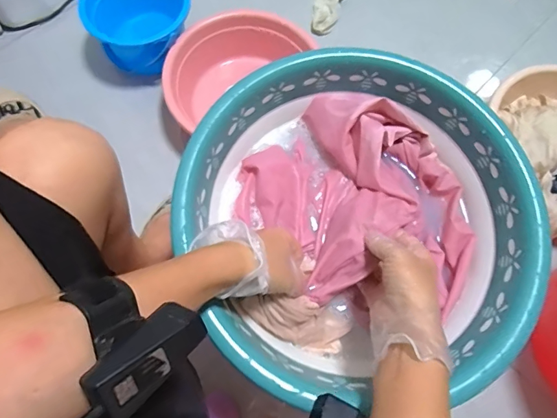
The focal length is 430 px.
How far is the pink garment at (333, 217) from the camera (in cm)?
48.5
